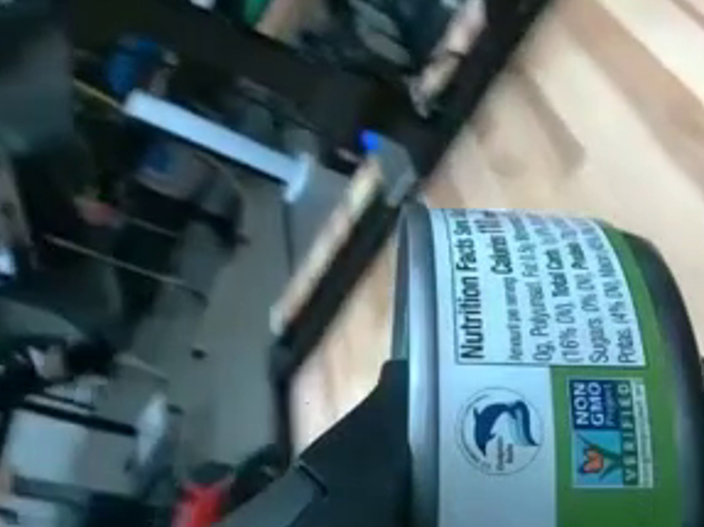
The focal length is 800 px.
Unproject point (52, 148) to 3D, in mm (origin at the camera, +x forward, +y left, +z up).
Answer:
(297, 103, 40)

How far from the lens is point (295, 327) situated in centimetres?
106.9

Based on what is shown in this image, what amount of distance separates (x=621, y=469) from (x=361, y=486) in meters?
0.030

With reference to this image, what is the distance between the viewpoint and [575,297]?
9.4 centimetres

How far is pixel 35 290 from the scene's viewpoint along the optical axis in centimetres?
34.5

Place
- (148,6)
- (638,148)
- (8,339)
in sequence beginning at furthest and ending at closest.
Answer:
(148,6)
(638,148)
(8,339)

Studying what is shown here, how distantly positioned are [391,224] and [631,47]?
0.370 m

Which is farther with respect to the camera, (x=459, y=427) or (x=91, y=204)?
(x=91, y=204)

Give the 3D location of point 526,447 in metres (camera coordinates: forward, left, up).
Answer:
(0.083, -0.019, -0.020)

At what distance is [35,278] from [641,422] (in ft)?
1.010

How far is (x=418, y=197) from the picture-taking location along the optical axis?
901 mm

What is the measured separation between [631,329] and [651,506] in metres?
0.021

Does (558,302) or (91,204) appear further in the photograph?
(91,204)

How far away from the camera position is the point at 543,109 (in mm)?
716

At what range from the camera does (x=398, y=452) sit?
3.08 inches

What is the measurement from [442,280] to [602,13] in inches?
25.98

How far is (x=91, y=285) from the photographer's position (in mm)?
345

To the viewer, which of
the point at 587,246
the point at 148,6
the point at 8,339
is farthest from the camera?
the point at 148,6

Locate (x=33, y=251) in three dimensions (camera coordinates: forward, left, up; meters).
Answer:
(0.345, 0.127, 0.005)

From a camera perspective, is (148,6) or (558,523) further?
(148,6)

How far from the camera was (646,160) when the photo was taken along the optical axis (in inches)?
21.78

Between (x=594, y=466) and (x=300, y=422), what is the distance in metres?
0.918

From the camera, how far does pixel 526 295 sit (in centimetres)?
9.4
